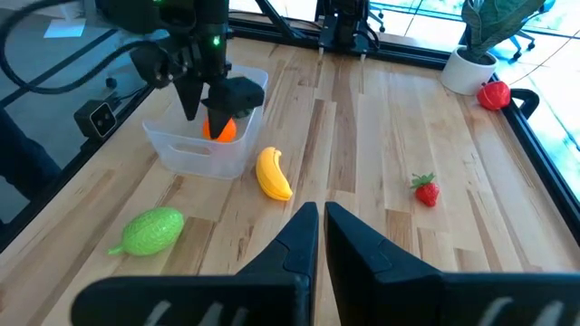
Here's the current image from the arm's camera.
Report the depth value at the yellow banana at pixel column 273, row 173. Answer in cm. 41.5
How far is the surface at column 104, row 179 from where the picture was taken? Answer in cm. 41.2
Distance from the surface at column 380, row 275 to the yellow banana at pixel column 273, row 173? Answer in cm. 36.1
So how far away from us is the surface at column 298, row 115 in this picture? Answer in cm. 55.9
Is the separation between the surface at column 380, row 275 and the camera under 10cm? yes
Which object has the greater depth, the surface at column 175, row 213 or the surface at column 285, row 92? surface at column 285, row 92
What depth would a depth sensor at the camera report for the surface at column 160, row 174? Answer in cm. 43.0
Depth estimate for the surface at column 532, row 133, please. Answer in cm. 56.3
